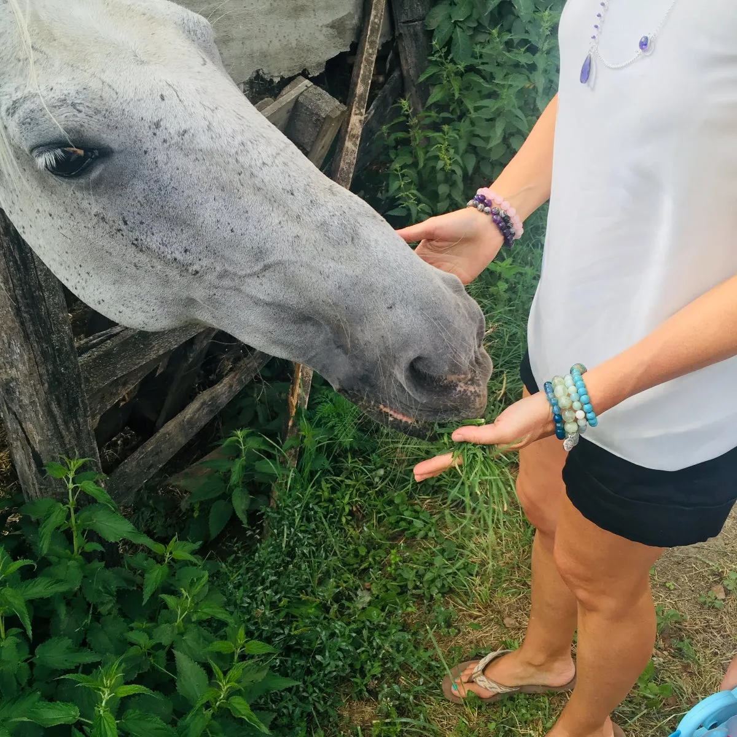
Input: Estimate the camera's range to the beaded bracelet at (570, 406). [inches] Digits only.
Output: 33.1
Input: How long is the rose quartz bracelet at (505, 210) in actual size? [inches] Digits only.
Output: 2.7
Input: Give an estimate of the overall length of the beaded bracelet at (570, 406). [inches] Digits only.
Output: 3.0
